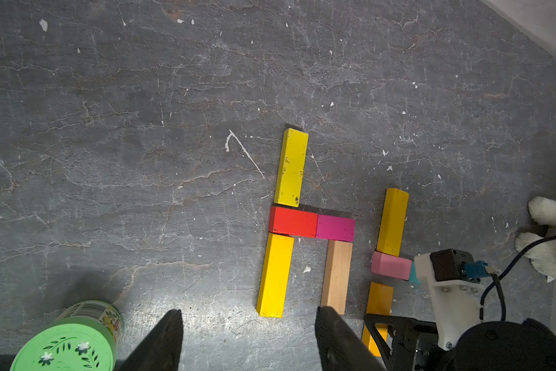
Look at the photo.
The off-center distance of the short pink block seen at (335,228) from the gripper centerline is one hundred twelve millimetres right.
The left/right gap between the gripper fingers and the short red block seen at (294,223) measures fifty-five millimetres right.
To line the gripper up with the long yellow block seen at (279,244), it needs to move thirty-five millimetres right.
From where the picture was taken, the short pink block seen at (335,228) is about two hundred ninety-eight millimetres away.
